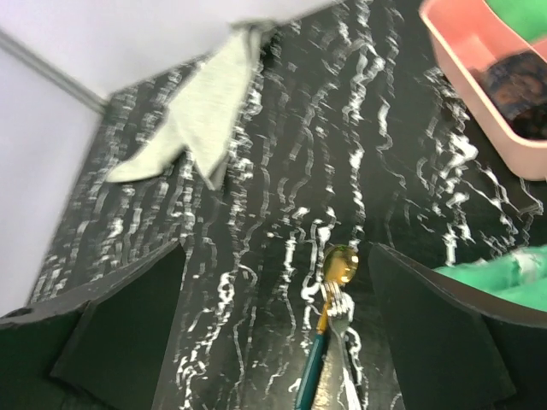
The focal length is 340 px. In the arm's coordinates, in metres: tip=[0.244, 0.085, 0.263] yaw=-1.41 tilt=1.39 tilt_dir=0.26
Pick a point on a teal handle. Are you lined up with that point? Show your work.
Teal handle: pixel (314, 363)
Where the gripper would land if it went straight down: (397, 328)
Offset right in the image ≈ -0.092 m
Offset up in the image ≈ -0.029 m
Image right, in the arm's axes = (cos(yaw), sin(yaw)) = (cos(-1.41), sin(-1.41)) = (0.160, -0.987)
Image up, in the arm's axes = (-sin(yaw), cos(yaw)) = (0.987, 0.160)
Move = offset right × image right + offset up × image up = -0.092 × (0.160, -0.987) + (-0.029) × (0.987, 0.160) = (-0.043, 0.086) m
Goal = tip + move = (0.244, 0.085) + (-0.043, 0.086) = (0.201, 0.171) m
Length of the move = √((-0.043)² + 0.086²) = 0.096 m
Lined up (within 0.02 m)? 0.096 ≥ 0.02, so no
